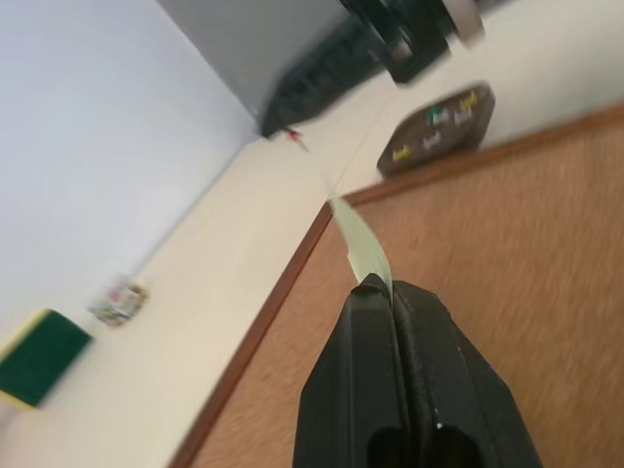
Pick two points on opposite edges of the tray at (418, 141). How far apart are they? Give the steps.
Actual size ≈ 9.5 cm
Edge pixels: (377, 162), (493, 106)
Size in pixels = √((493 − 377)² + (162 − 106)²) = 129 px
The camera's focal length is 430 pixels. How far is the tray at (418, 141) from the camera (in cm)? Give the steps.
Distance from the camera = focal length × actual size ÷ size in pixels = 430 × 9.5 ÷ 129 = 31.7 cm
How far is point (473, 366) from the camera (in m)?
0.069
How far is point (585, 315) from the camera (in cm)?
14.6
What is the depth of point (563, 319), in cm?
15.0
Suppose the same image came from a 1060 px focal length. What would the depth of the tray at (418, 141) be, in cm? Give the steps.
Distance from the camera = focal length × actual size ÷ size in pixels = 1060 × 9.5 ÷ 129 = 78.1 cm
